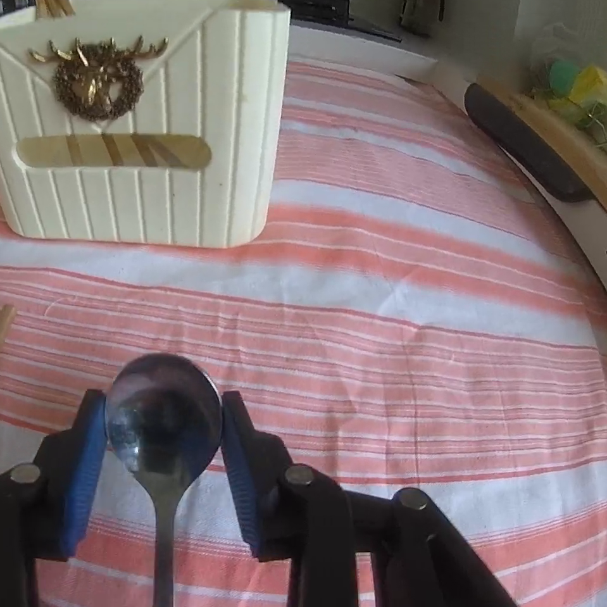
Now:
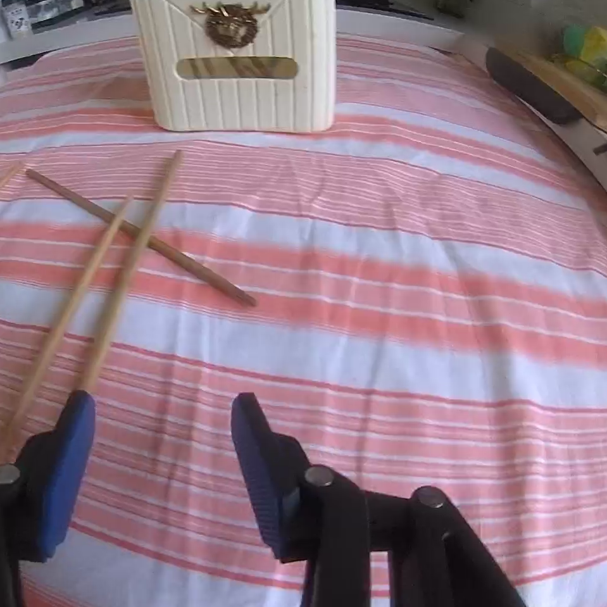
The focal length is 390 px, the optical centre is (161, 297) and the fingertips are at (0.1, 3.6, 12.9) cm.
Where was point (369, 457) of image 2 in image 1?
out of view
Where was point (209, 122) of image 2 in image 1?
[72, 231]
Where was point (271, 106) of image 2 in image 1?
[165, 212]
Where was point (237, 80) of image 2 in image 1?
[109, 170]
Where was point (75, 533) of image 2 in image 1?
out of view
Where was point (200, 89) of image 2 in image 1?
[53, 183]
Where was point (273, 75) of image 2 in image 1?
[170, 161]
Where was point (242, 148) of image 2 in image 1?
[112, 290]
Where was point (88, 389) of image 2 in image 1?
out of view
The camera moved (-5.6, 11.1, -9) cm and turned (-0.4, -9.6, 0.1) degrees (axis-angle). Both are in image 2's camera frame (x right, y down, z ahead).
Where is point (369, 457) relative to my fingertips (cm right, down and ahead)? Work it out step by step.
Match in image 1: out of view, so can't triangulate
Depth ≈ 12.7 cm
Right of the camera ≈ 8.1 cm
Down from the camera ≈ 6.2 cm
Offset = (right, down, depth) - fingertips = (8.1, 6.2, 12.7) - (0.1, 3.6, 12.9) = (8.0, 2.6, -0.2) cm
If I closed now, would that point be between the fingertips? no
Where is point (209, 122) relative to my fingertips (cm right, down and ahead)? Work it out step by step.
Match in image 1: (72, 231)
Lens distortion: too large to triangulate
Depth ≈ 30.9 cm
Right of the camera ≈ 4.1 cm
Down from the camera ≈ -15.0 cm
Offset = (right, down, depth) - fingertips = (4.1, -15.0, 30.9) - (0.1, 3.6, 12.9) = (4.0, -18.6, 18.0) cm
If I closed now, would that point be between the fingertips? no
